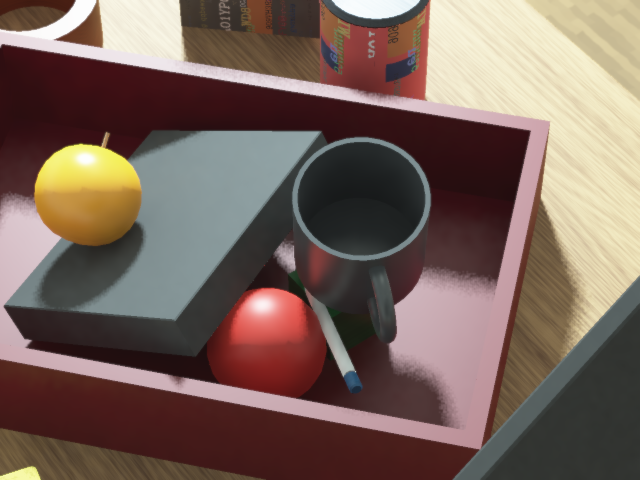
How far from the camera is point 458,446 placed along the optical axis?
111.8 centimetres

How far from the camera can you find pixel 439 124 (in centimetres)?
128.7

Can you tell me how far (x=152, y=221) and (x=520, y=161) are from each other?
0.808 feet

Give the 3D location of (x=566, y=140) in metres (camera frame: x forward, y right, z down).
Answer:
(1.368, 0.171, -0.069)

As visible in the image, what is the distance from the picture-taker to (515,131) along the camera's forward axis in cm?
127.6

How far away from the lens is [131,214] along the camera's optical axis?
121.8 cm

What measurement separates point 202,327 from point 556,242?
0.896 ft

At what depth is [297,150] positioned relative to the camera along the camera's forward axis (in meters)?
1.238

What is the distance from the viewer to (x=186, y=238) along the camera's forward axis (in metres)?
1.210

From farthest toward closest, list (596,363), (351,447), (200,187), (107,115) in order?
(107,115) → (200,187) → (351,447) → (596,363)

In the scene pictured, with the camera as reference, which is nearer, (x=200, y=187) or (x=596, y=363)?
(x=596, y=363)

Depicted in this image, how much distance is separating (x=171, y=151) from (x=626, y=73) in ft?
4.855

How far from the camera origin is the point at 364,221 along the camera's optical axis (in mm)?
1231

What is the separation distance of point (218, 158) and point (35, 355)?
193 millimetres

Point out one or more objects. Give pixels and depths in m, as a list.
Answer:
- box (172, 245): 1.210 m

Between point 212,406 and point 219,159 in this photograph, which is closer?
point 212,406

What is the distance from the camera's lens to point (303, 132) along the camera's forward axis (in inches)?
49.30

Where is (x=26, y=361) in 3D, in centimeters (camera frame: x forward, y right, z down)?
(115.6, -17.2, 7.1)
